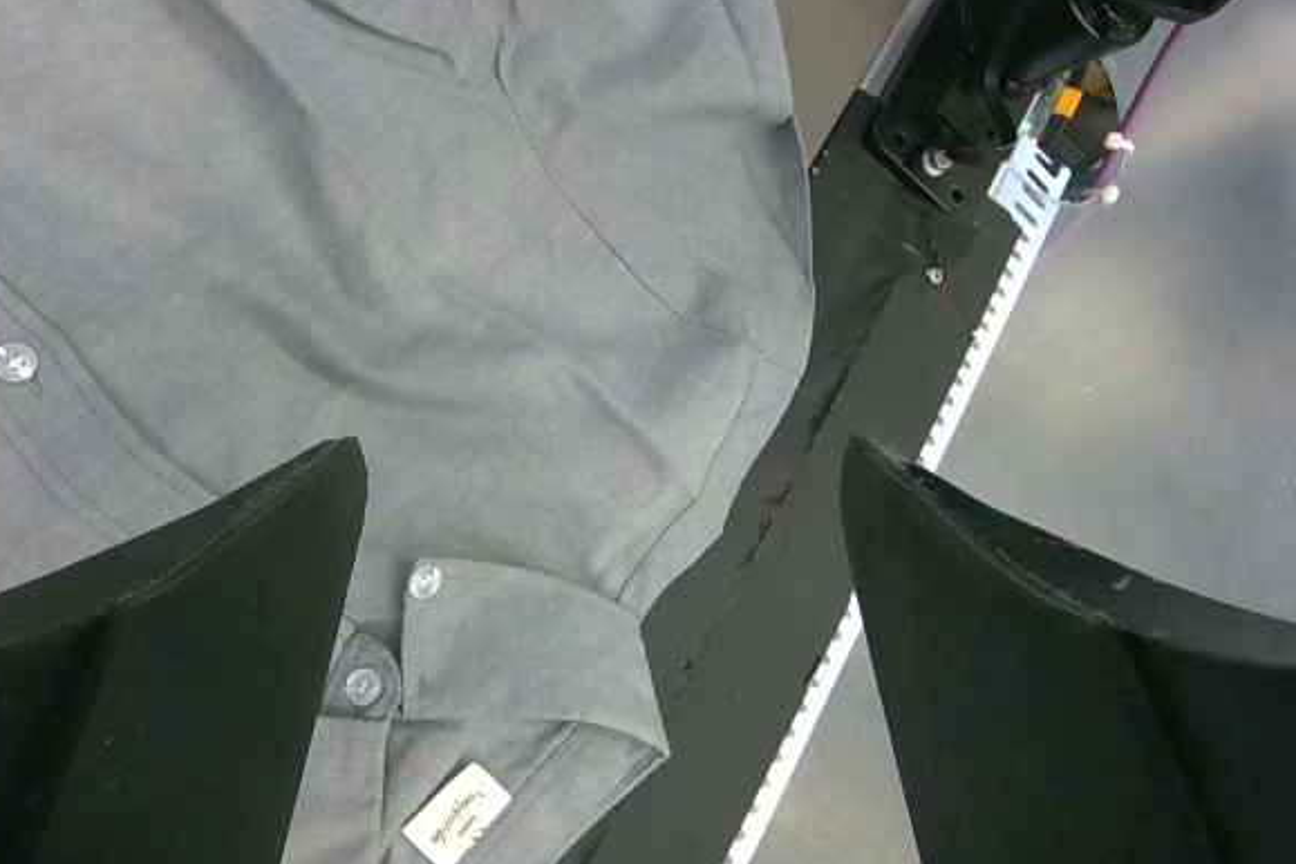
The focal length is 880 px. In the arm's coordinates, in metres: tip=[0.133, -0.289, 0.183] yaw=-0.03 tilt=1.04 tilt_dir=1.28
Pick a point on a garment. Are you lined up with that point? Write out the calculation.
Garment: pixel (233, 191)
Going straight down, the gripper lands at: (405, 455)
Gap right in the picture ≈ -0.060 m
Gap up in the picture ≈ 0.084 m
Picture right, in the arm's axes = (cos(yaw), sin(yaw)) = (cos(-0.03), sin(-0.03)) = (1.000, -0.030)
Picture up, in the arm's axes = (-sin(yaw), cos(yaw)) = (0.030, 1.000)
Move = gap right × picture right + gap up × picture up = -0.060 × (1.000, -0.030) + 0.084 × (0.030, 1.000) = (-0.057, 0.086) m
Target = tip + move = (0.133, -0.289) + (-0.057, 0.086) = (0.076, -0.203) m
Distance to move = √((-0.057)² + 0.086²) = 0.103 m
Lined up (within 0.02 m)? 0.103 ≥ 0.02, so no
